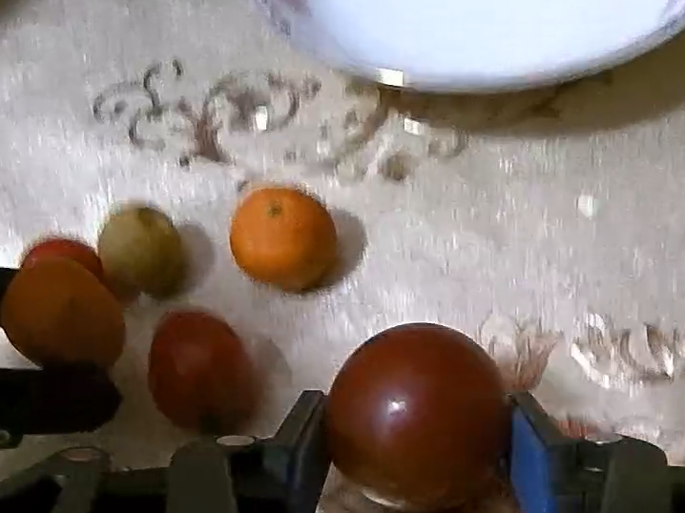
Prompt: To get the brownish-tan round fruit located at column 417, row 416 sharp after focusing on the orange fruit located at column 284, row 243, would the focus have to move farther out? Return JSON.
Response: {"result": "no"}

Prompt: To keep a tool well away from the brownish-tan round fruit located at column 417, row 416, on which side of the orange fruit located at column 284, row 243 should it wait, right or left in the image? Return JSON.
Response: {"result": "left"}

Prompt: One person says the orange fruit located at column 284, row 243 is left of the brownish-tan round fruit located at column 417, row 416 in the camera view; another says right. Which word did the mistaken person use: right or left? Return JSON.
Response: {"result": "right"}

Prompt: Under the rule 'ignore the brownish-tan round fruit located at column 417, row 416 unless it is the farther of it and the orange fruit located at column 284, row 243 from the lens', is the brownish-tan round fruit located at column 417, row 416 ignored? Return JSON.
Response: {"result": "yes"}

